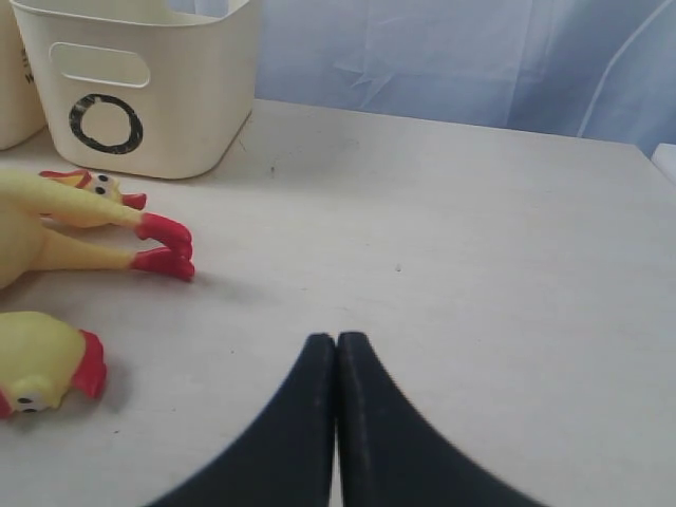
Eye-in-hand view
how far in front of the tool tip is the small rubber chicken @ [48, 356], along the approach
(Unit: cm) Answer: The approach depth from the fingertips to the small rubber chicken @ [48, 356] is about 13.7 cm.
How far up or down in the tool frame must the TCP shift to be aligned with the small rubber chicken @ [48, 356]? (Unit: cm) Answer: The TCP, moving up or down in the end effector's frame to center on the small rubber chicken @ [48, 356], needs to go 8.6 cm down.
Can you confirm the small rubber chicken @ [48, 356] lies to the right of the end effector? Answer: no
